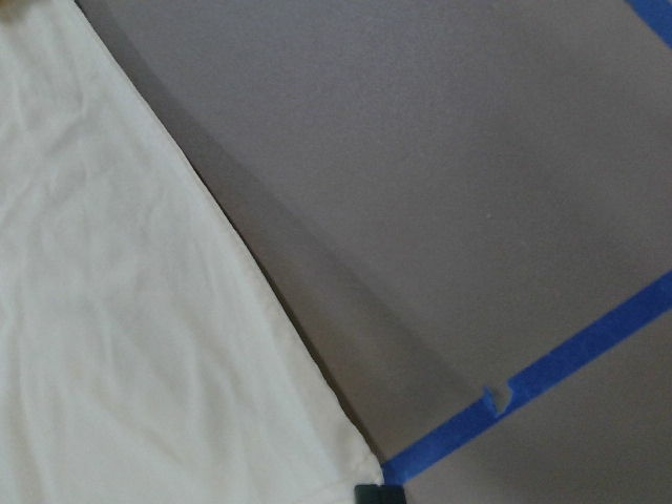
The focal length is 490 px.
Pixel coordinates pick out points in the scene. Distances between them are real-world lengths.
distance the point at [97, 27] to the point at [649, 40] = 9.4 in
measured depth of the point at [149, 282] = 8.6 in
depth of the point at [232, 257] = 8.1 in
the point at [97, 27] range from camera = 9.3 in
